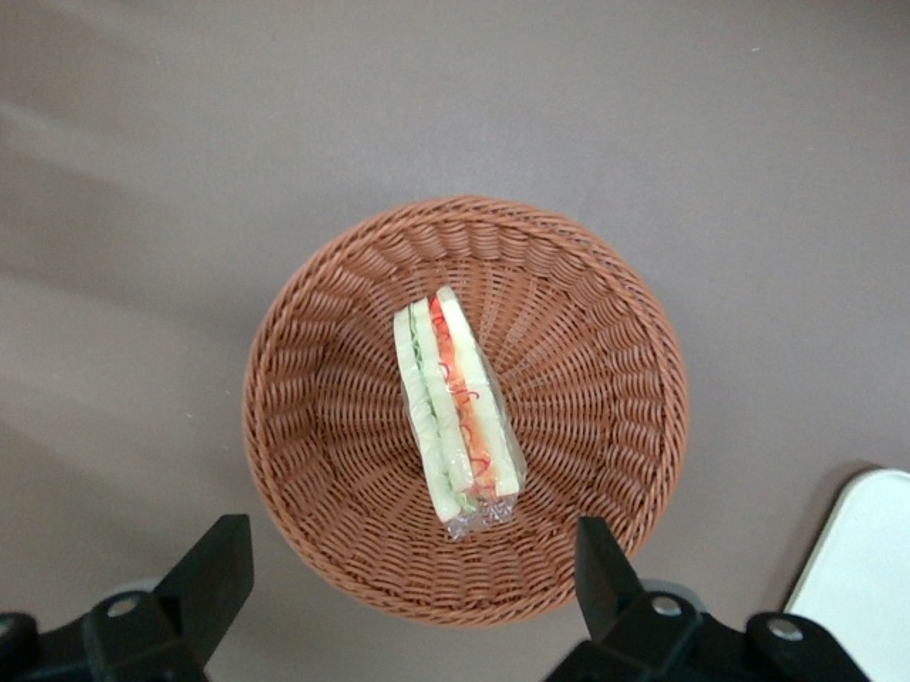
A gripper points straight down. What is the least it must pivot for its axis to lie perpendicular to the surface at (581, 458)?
3°

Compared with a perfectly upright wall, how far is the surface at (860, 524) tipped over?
88°

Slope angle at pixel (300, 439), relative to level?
61°

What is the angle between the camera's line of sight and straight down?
8°

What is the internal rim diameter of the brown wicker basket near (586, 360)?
27 centimeters

